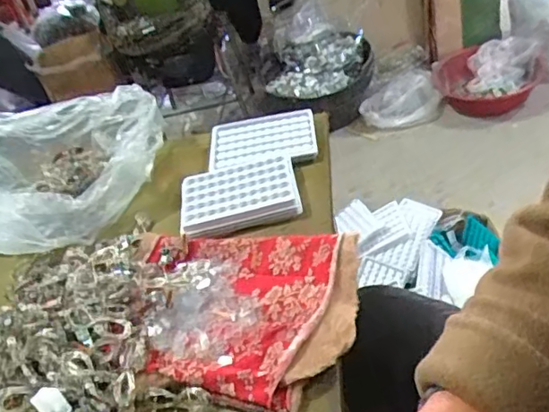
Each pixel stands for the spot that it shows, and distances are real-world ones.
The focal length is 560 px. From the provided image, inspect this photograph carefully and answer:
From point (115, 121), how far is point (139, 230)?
0.157m

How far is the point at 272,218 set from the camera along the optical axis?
0.568 meters

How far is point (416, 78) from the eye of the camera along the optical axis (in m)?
1.845

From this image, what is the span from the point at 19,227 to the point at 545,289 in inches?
17.86

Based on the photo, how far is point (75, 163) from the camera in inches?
27.09

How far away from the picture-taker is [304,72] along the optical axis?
184.3 centimetres

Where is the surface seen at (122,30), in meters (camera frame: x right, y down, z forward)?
(-0.463, -0.534, 1.720)

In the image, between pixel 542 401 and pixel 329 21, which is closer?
pixel 542 401

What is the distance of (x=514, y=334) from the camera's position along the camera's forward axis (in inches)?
10.50

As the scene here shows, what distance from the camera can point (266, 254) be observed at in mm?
519

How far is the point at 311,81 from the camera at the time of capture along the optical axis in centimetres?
182.0

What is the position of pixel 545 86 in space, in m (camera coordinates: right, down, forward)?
(0.844, -0.372, 1.685)

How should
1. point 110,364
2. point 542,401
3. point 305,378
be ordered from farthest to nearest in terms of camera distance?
point 110,364
point 305,378
point 542,401

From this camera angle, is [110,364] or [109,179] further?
[109,179]

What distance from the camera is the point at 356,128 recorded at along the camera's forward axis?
1892 mm

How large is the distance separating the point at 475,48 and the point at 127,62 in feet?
3.883

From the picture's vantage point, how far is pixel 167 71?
195.7 cm

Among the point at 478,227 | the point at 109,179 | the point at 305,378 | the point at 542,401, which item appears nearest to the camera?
the point at 542,401

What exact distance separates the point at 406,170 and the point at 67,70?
1511 millimetres

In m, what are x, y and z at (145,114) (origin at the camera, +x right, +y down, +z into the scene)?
(-0.153, -0.109, 0.670)

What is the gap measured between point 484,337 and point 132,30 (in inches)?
64.02

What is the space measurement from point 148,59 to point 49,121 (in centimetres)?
129.1
